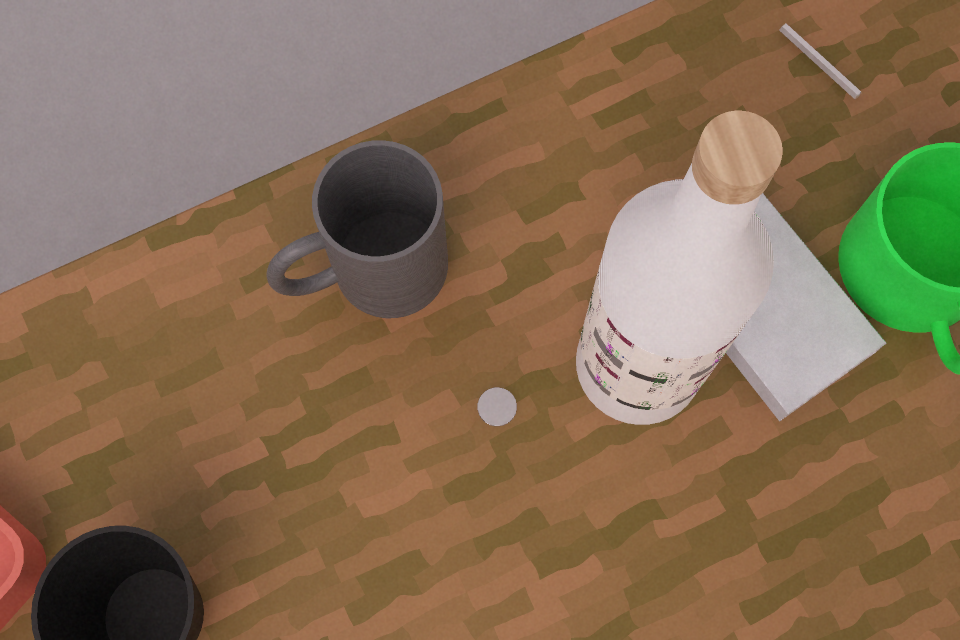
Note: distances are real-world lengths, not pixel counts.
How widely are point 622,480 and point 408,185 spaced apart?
0.212 metres

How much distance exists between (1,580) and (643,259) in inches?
16.45

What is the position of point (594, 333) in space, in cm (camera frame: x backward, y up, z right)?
(-62.4, -0.7, 5.9)

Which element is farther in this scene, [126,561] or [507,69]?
[507,69]

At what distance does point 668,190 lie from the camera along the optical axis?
51.7 centimetres

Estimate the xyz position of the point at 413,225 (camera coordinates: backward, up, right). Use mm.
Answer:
(-748, 58, -41)

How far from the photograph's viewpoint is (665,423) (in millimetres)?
715

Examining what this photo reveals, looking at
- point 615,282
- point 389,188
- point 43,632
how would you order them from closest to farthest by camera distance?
point 615,282 < point 43,632 < point 389,188

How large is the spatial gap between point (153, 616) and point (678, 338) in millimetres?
344

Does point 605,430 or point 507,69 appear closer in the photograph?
point 605,430

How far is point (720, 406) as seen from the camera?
71.8 cm

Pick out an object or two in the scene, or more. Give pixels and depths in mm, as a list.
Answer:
- coin (497, 406): 717 mm

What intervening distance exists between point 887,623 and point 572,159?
0.332m

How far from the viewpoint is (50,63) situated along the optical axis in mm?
1671

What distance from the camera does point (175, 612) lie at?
0.681 m

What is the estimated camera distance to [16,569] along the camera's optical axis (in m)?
0.657

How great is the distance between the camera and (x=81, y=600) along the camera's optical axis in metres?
0.653

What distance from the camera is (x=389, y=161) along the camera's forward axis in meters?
0.676
